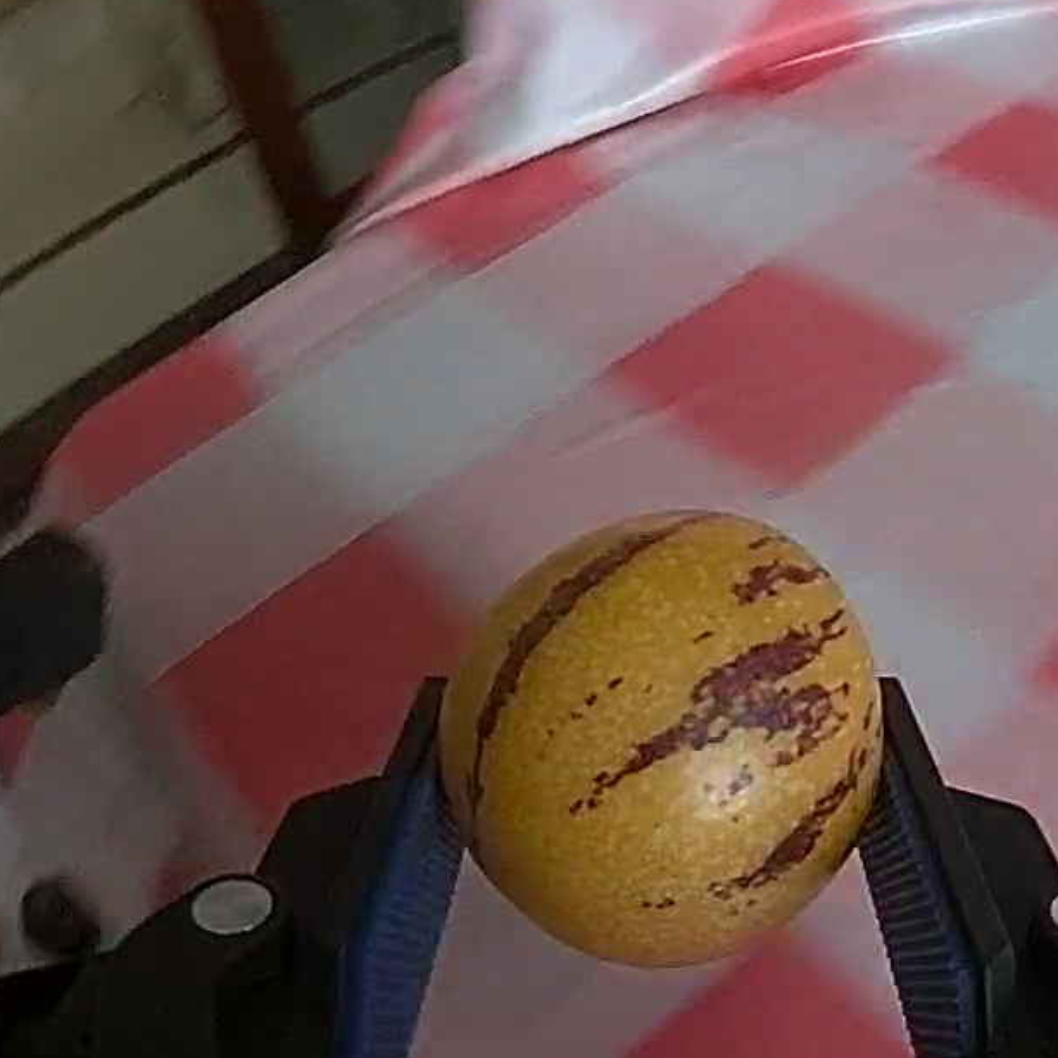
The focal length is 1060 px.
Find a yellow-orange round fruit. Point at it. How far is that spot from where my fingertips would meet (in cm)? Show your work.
Where the fingertips would meet: pixel (663, 740), depth ≈ 12.9 cm
Yellow-orange round fruit: pixel (667, 715), depth ≈ 9.1 cm
Forward = object depth − fingertip depth = 9.1 − 12.9 = -3.8 cm
Right of the fingertips ≈ 0.0 cm
Down from the fingertips ≈ -1.3 cm
Total distance = √(forward² + right² + down²) = √((-3.8)² + 0.0² + (-1.3)²) = 4.0 cm
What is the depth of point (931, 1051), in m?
0.07
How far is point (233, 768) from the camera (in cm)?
17.3
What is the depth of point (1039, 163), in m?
0.27
